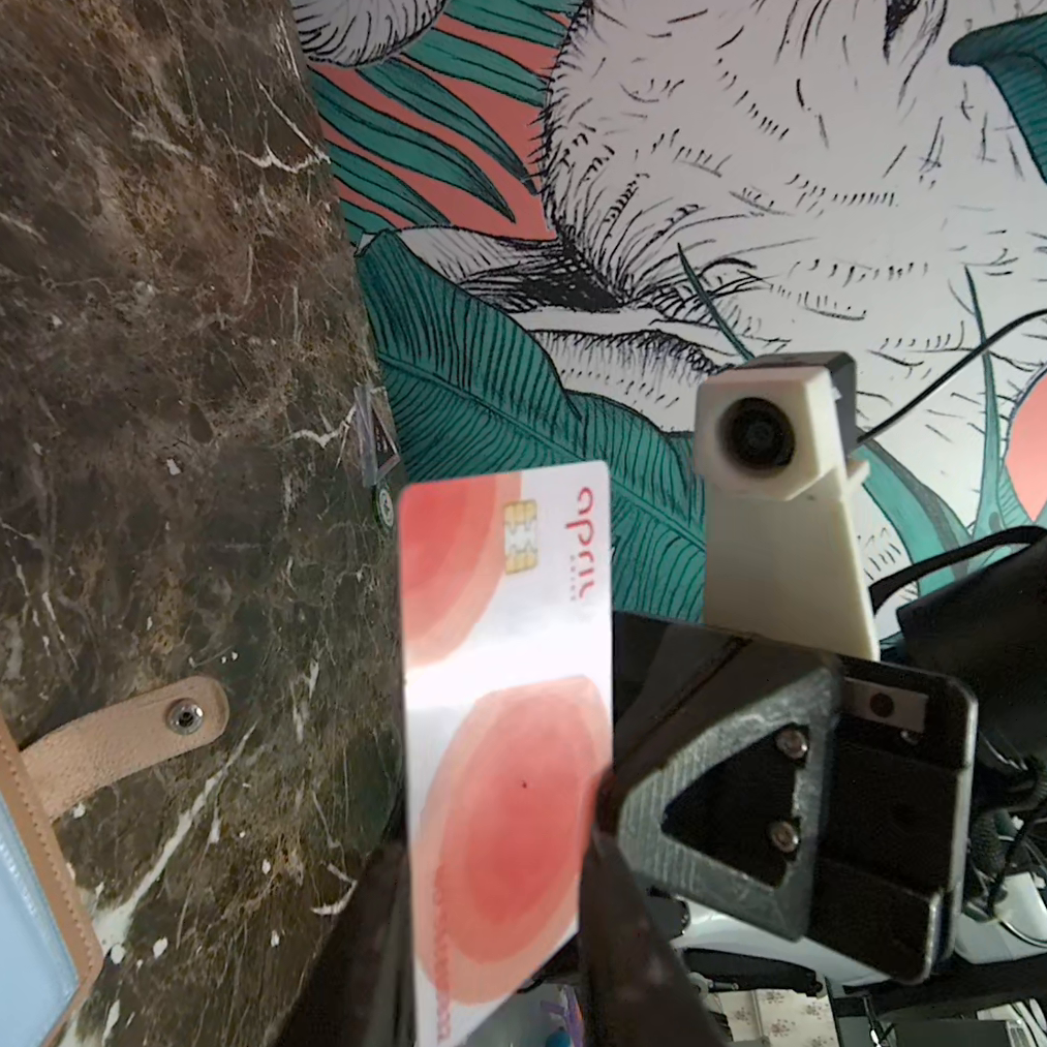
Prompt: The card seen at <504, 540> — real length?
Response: 0.077 metres.

